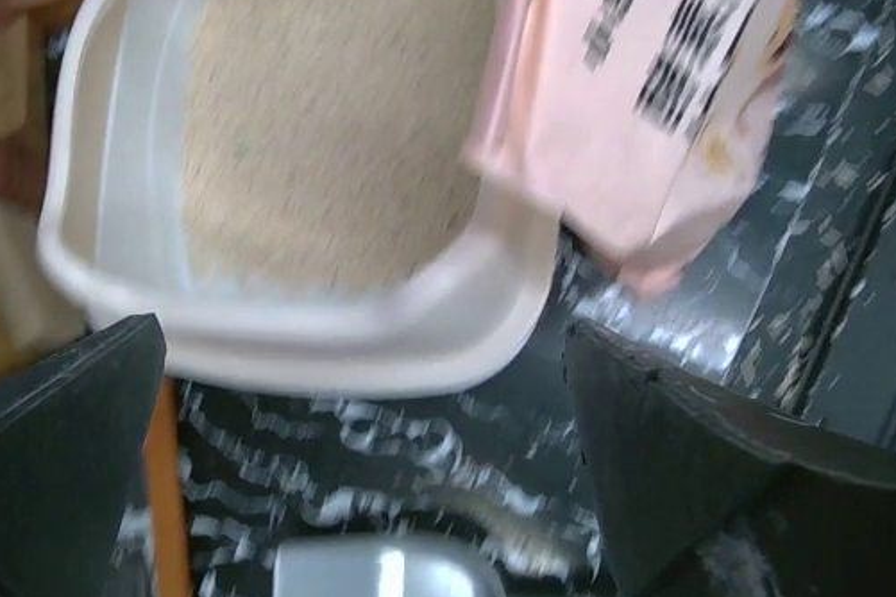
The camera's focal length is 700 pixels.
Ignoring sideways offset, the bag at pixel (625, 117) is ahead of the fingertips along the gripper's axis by 12 centimeters.
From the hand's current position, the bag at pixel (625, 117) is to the right.
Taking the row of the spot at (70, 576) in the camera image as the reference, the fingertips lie above it.
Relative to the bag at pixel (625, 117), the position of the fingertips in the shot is lower.
